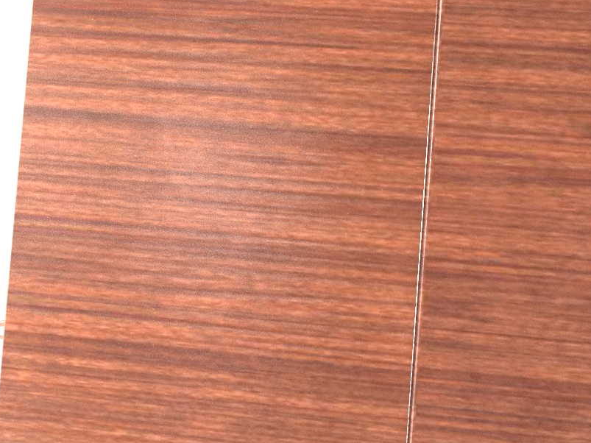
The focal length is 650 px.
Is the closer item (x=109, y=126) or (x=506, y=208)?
(x=506, y=208)

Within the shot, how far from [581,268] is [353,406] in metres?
0.31

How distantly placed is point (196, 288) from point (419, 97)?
0.35 metres

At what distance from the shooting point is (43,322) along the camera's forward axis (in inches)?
32.2

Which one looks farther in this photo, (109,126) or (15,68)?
(15,68)

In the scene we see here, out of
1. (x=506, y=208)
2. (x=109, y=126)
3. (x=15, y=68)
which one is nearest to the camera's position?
(x=506, y=208)

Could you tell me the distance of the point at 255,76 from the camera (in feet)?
2.53

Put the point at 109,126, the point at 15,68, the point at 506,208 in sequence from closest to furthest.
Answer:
the point at 506,208, the point at 109,126, the point at 15,68

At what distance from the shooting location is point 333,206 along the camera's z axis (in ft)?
2.52

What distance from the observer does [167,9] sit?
0.78 metres

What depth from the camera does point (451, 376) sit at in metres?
0.76

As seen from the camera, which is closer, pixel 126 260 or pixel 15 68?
pixel 126 260

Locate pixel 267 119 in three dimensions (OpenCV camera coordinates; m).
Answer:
(-0.03, -0.12, 0.77)

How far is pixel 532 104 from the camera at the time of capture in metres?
0.73

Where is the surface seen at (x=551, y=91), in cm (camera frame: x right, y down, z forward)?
(30, -15, 73)

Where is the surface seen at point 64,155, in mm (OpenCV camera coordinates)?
(-283, -81, 803)

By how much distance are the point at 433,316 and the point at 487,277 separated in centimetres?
8

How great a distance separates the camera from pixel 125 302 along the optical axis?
2.64ft

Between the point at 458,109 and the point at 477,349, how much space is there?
278 mm

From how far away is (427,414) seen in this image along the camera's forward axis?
768 millimetres

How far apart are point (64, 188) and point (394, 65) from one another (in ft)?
1.40

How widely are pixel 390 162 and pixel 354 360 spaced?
23 centimetres

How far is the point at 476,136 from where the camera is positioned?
2.44 feet
